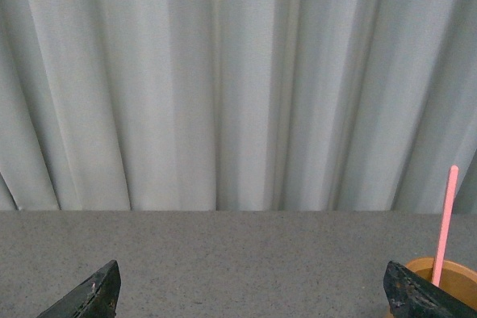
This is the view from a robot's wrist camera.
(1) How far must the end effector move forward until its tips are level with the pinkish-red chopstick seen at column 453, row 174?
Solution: 8.3 inches
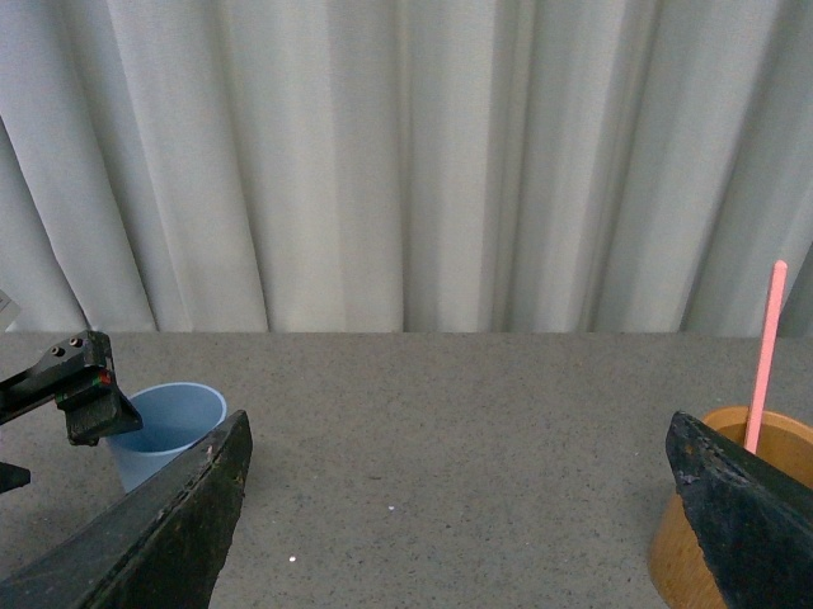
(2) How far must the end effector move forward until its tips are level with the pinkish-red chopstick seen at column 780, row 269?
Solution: 8.3 inches
